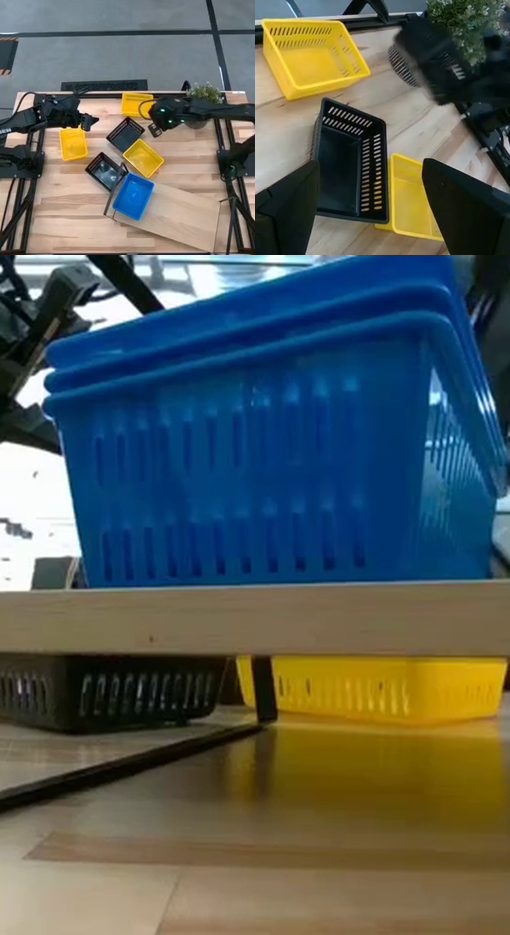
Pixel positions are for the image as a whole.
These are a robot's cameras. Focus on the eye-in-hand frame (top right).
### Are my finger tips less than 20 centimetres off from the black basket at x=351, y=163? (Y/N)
N

